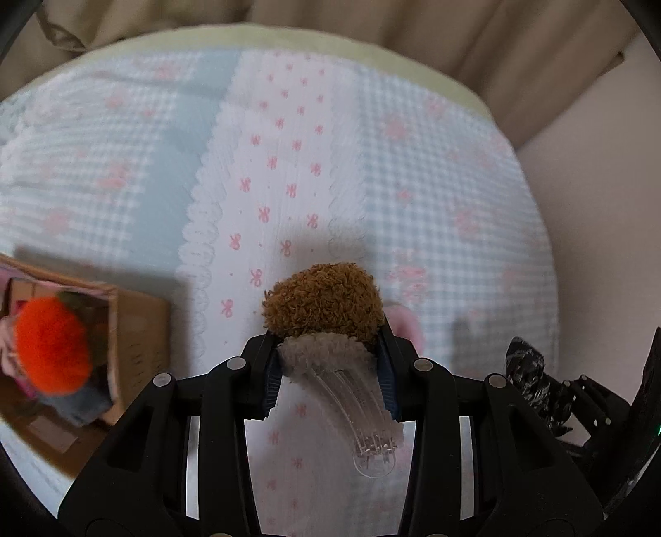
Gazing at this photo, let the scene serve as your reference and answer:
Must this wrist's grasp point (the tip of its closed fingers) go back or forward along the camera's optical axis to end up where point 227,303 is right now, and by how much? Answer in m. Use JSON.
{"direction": "forward", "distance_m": 0.090}

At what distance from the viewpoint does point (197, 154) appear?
0.248 metres

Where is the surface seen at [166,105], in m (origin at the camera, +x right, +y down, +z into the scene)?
(-0.227, -0.209, 0.252)

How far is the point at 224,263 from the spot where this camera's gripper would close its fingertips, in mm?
144

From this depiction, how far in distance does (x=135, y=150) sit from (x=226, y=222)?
17.2cm

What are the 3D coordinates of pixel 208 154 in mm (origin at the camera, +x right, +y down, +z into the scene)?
(-141, -117, 251)

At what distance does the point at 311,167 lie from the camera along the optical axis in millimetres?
276

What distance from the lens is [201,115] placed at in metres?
0.261

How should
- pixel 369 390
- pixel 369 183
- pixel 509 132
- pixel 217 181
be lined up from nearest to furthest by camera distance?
pixel 369 390 < pixel 217 181 < pixel 369 183 < pixel 509 132

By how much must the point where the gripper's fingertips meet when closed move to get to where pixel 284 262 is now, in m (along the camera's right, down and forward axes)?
(-0.044, -0.029, 0.112)

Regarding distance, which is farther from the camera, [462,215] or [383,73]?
[383,73]

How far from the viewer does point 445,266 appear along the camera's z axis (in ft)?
0.933

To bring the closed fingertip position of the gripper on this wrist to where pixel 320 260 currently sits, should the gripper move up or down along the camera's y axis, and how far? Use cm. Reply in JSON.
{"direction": "up", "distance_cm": 3.1}

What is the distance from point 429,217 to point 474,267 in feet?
0.295

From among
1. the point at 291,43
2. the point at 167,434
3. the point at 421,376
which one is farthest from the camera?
the point at 291,43

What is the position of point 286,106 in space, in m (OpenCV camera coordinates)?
(-0.058, -0.198, 0.291)

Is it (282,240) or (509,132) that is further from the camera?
(509,132)

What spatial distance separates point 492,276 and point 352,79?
0.361 metres

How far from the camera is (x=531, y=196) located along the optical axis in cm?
37.8

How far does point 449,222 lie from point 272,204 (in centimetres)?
21.8

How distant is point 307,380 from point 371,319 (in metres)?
0.038

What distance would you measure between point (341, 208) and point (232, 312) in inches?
6.06

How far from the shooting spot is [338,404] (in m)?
0.099

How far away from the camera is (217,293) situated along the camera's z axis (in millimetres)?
221

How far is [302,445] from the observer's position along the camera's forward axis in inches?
7.90

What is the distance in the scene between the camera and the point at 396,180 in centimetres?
29.9

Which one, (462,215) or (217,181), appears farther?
(462,215)
